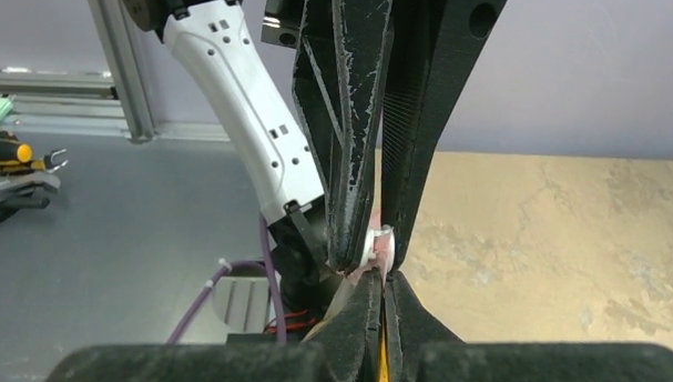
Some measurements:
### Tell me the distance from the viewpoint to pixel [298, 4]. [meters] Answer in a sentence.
The camera is separated from pixel [298, 4] by 0.172 m.

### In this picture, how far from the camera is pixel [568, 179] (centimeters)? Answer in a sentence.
The depth of pixel [568, 179] is 68.1 cm.

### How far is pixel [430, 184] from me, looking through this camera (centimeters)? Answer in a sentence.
The estimated depth of pixel [430, 184] from the camera is 66.8 cm.

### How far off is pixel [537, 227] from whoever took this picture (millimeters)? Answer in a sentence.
Pixel [537, 227] has a depth from the camera of 611 mm.

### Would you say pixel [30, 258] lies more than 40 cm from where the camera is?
yes

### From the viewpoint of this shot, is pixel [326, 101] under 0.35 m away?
yes

